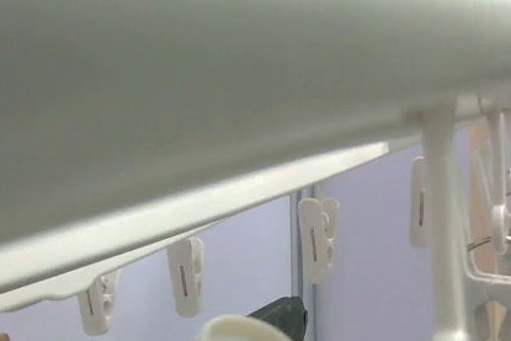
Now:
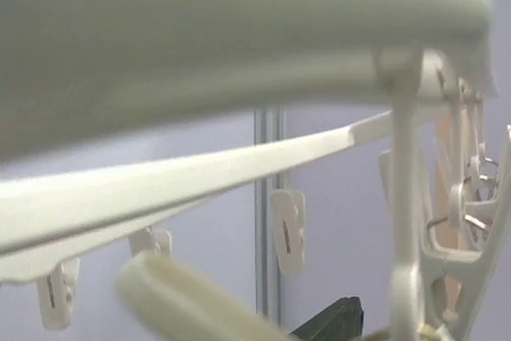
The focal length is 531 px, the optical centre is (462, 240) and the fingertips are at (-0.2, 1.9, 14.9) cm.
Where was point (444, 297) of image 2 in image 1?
[487, 324]
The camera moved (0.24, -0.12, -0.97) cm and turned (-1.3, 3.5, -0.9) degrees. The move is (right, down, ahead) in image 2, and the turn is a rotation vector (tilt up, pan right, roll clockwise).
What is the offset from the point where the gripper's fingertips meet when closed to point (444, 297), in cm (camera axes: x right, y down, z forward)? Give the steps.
In image 1: (487, 324)
Lens distortion: too large to triangulate
Depth ≈ 13.1 cm
Right of the camera = (x - centre x) * depth / focal length = (444 - 462) * 13.1 / 531 = -0.4 cm
Down from the camera = (y - centre y) * depth / focal length = (297 - 240) * 13.1 / 531 = 1.4 cm
From the fingertips = (right, down, depth) - fingertips = (-0.4, 1.4, 13.1) - (-0.2, 1.9, 14.9) = (-0.2, -0.5, -1.8) cm
Between the fingers? maybe
